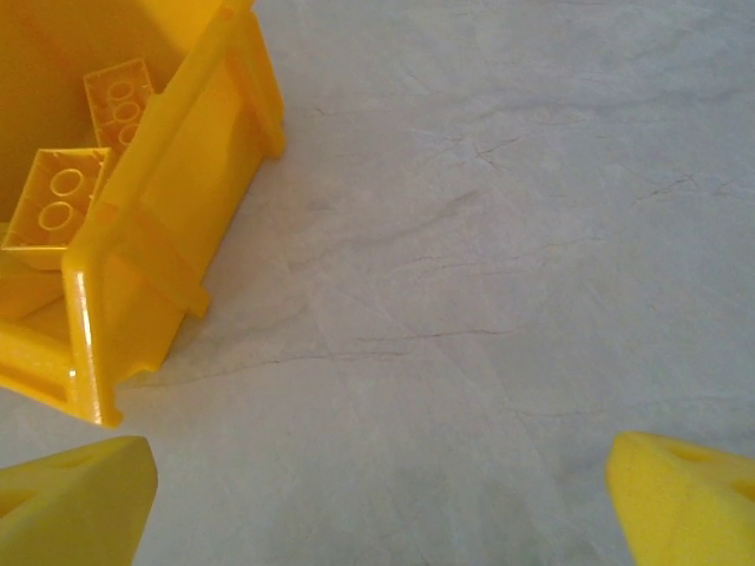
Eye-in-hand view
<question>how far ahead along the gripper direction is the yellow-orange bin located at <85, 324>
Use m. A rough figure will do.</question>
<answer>About 0.05 metres, forward only.</answer>
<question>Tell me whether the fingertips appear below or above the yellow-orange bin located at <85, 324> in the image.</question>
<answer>In the image, the fingertips are below the yellow-orange bin located at <85, 324>.</answer>
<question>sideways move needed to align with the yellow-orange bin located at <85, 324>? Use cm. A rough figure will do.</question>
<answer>Probably 9 centimetres to the left.</answer>
